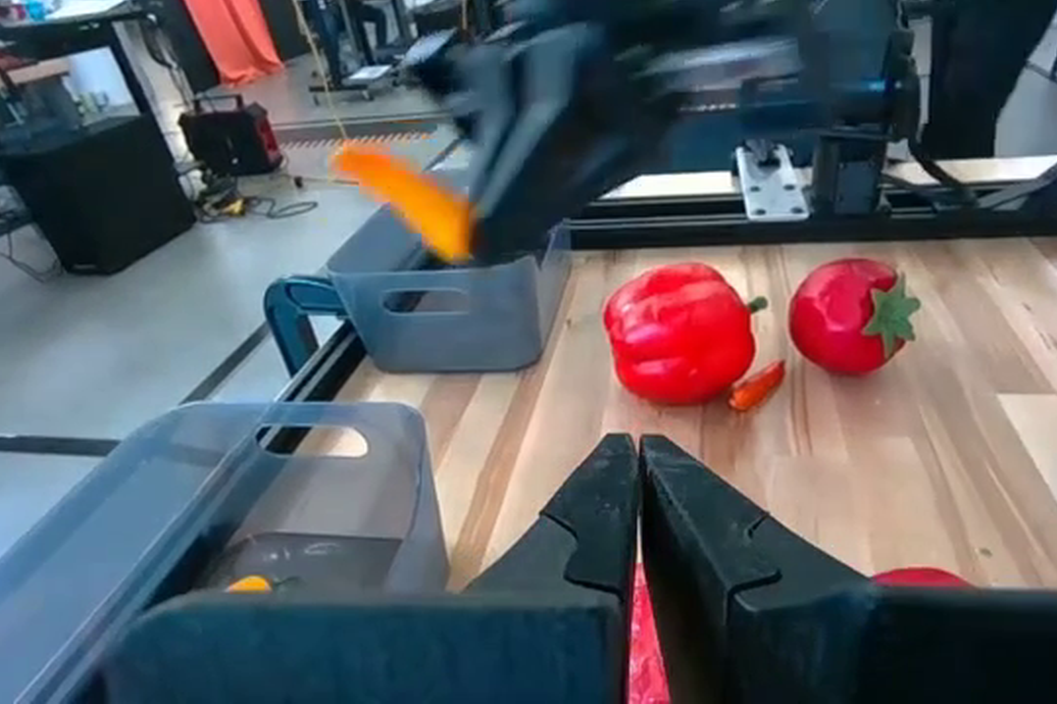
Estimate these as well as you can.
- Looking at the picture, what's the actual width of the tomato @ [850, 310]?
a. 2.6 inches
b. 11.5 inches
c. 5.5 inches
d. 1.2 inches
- a
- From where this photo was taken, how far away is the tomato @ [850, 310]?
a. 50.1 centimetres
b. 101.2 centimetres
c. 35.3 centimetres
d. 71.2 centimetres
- c
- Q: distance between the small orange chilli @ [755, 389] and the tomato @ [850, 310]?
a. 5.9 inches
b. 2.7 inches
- b
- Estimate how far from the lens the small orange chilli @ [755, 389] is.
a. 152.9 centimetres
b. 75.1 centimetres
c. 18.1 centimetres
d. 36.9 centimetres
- d
